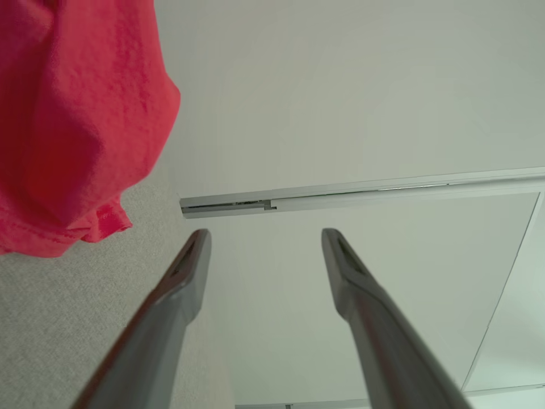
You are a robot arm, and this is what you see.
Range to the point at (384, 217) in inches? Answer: 30.6 inches.
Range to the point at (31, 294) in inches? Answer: 5.8 inches.
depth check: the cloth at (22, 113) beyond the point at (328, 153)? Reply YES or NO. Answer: NO.
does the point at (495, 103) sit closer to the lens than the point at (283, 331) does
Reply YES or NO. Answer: YES.
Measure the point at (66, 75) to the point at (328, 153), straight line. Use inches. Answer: 25.7 inches.
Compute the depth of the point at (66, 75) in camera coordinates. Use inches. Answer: 3.9 inches.
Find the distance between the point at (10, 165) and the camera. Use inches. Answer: 4.8 inches.
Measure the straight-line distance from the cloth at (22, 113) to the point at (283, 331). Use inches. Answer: 39.9 inches.
